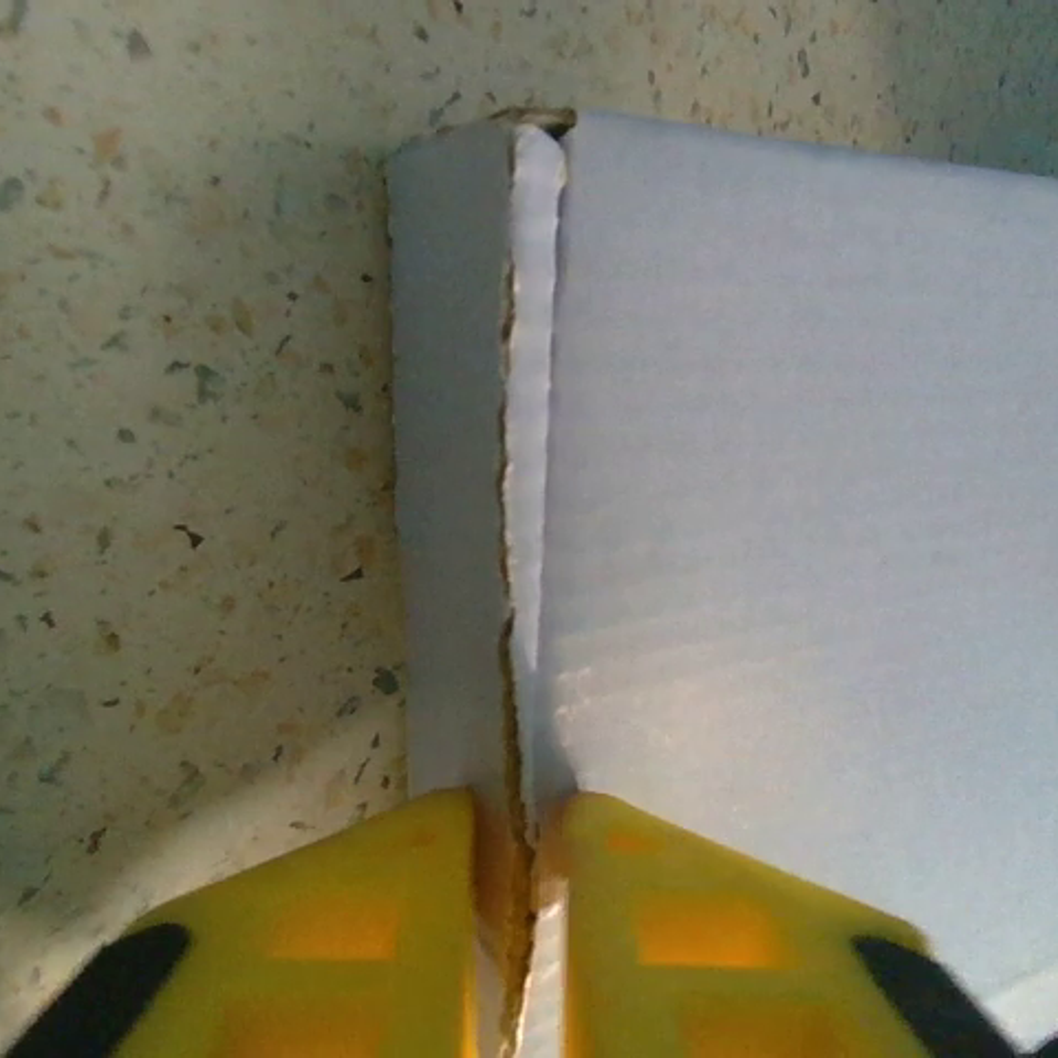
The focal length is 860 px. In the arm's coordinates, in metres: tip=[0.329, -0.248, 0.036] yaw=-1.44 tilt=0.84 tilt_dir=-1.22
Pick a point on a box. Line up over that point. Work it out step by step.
Box: pixel (807, 450)
Going straight down, the gripper lands at: (518, 843)
Offset right in the image ≈ 0.035 m
Offset up in the image ≈ 0.040 m
Image right, in the arm's axes = (cos(yaw), sin(yaw)) = (cos(-1.44), sin(-1.44)) = (0.130, -0.991)
Image up, in the arm's axes = (-sin(yaw), cos(yaw)) = (0.991, 0.130)
Move = offset right * image right + offset up * image up = 0.035 * (0.130, -0.991) + 0.040 * (0.991, 0.130) = (0.044, -0.029) m
New position = tip + move = (0.329, -0.248) + (0.044, -0.029) = (0.373, -0.277) m
Length of the move = sqrt(0.044^2 + (-0.029)^2) = 0.053 m
Lined up to begin with (within 0.02 m)? 0.053 >= 0.02, so no
